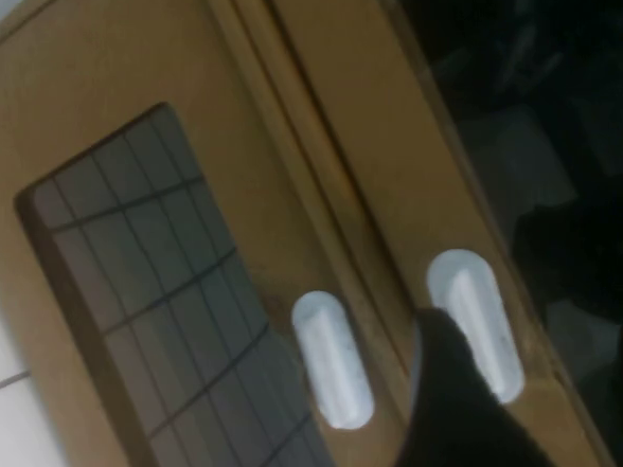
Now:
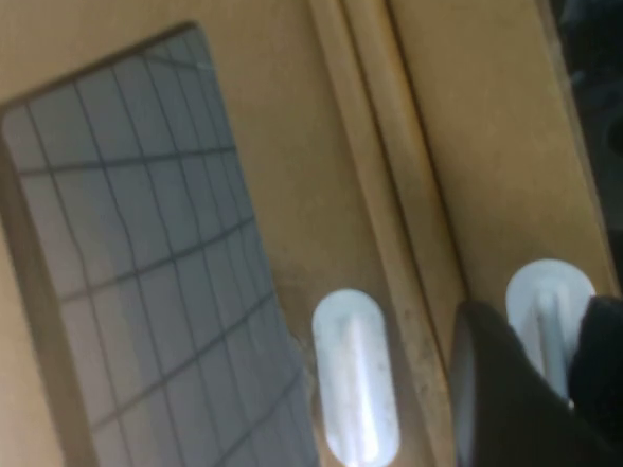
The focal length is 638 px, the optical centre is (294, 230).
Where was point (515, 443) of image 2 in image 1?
on the gripper
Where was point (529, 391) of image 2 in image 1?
on the gripper
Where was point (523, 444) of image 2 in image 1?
on the gripper
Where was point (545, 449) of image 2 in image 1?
on the gripper
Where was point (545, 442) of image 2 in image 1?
on the gripper
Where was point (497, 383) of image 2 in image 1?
on the gripper
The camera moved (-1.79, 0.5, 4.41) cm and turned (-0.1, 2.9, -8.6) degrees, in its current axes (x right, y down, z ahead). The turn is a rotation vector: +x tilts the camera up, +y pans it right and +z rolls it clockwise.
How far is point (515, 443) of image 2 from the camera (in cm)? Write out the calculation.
Match in image 1: it moves with the camera, so can't triangulate
Depth ≈ 7.0 cm
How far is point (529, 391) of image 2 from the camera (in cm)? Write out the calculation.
Match in image 1: it moves with the camera, so can't triangulate
Depth ≈ 8.3 cm
